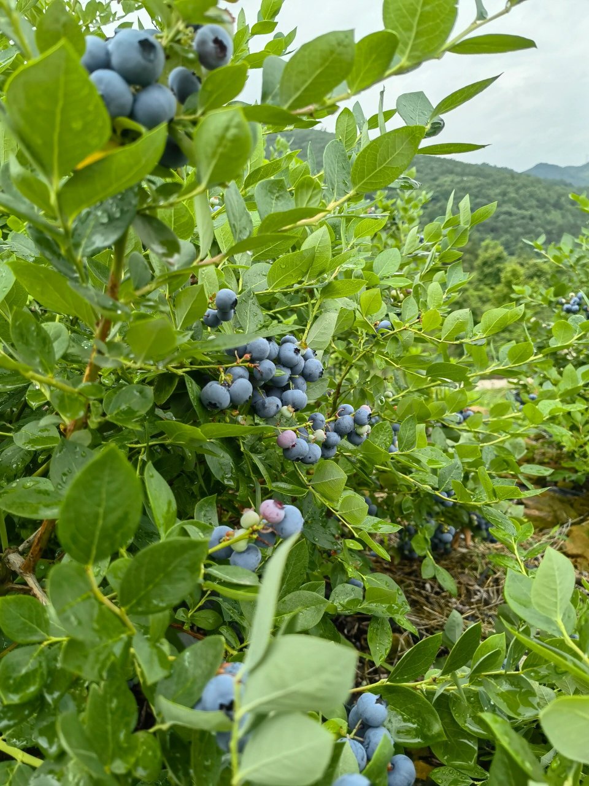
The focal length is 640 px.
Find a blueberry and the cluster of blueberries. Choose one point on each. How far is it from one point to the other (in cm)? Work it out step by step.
Blueberry: at (137, 56), depth ≈ 19.7 cm
Cluster of blueberries: at (145, 75), depth ≈ 20.0 cm
Gap in the image plane ≈ 0.4 cm
Depth gap = 20.0 - 19.7 = 0.3 cm
Straight-line distance = √(gap in the image plane² + depth gap²) = √(0.4² + 0.3²) = 0.5 cm
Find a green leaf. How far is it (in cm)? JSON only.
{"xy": [56, 112], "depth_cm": 17.6}
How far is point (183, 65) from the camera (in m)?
0.221
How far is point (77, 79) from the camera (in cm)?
17.0
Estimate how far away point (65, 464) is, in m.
0.260
